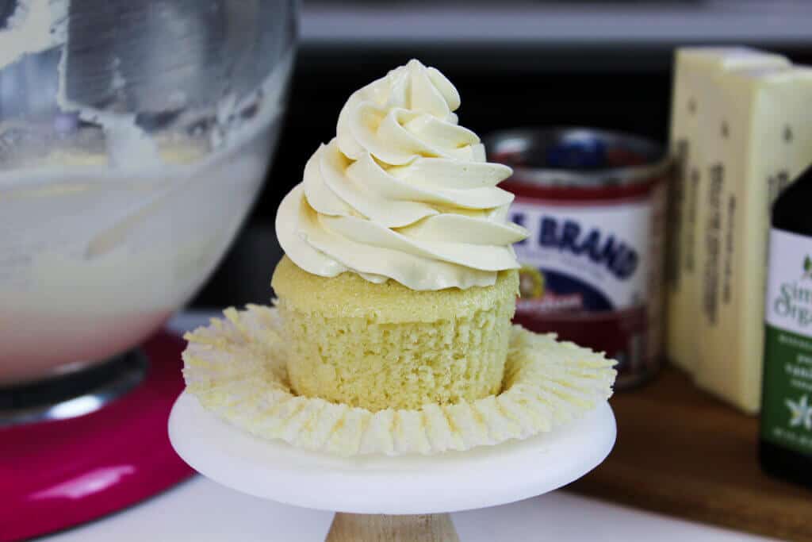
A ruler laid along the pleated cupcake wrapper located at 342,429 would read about 0.113 meters.
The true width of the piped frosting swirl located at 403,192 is 0.061 meters.
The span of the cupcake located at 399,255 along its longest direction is 0.093 meters.
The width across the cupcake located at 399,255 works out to 0.064 meters.
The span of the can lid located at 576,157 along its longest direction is 0.072 meters.
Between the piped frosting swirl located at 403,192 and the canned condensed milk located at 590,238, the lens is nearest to the piped frosting swirl.
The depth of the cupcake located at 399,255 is 0.406 meters.
